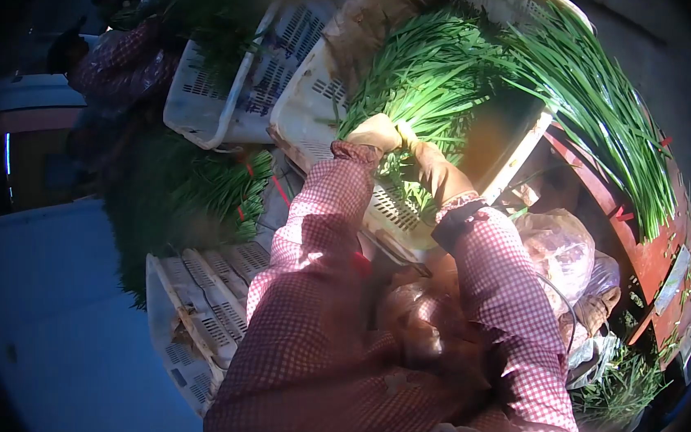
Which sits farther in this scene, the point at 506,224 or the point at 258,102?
the point at 258,102

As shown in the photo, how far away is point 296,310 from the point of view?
0.234 m

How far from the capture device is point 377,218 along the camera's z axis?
0.463 meters

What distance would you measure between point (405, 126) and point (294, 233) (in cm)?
25.8

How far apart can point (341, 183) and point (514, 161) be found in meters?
0.285

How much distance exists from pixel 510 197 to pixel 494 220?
0.321m

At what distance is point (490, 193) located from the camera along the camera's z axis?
0.355m

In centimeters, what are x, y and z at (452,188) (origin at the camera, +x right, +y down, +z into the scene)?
(15.4, -3.9, 34.0)

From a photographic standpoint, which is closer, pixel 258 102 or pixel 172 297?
pixel 172 297

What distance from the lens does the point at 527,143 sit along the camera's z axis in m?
0.323

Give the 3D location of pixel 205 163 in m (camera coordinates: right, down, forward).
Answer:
(-0.523, -0.195, 0.821)

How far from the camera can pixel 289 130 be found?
551 mm

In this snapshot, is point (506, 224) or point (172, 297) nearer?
point (506, 224)

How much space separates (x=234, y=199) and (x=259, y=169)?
161mm

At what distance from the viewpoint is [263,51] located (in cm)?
58.2

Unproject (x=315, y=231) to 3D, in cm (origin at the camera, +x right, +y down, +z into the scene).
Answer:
(-3.8, 1.9, 31.5)

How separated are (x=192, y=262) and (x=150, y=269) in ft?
0.501

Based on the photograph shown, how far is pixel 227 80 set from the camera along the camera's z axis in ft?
1.808

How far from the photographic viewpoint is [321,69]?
510 mm

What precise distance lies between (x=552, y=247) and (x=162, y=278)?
88.5cm

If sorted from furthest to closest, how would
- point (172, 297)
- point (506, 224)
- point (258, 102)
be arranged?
point (258, 102), point (172, 297), point (506, 224)

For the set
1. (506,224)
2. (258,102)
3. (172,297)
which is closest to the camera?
(506,224)

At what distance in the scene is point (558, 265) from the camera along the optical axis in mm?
272
